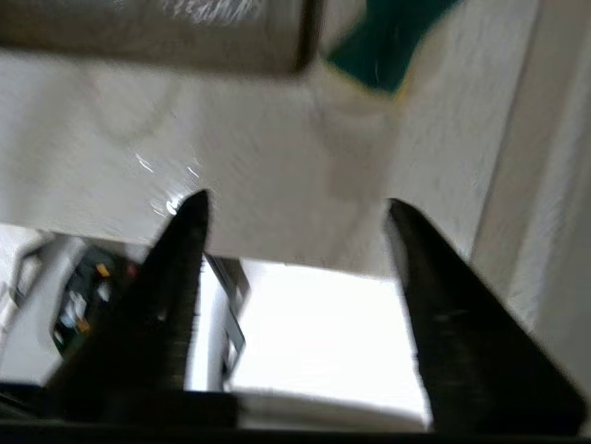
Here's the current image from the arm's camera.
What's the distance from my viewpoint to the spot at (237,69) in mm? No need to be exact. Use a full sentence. The spot at (237,69) lies at roughly 216 millimetres from the camera.
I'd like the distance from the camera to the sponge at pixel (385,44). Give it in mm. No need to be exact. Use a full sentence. The camera sees the sponge at pixel (385,44) at a depth of 204 millimetres.
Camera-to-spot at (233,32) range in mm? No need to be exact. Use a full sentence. By my estimate, the spot at (233,32) is 213 millimetres from the camera.
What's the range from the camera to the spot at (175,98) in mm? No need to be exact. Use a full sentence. Looking through the camera, the spot at (175,98) is about 220 millimetres away.
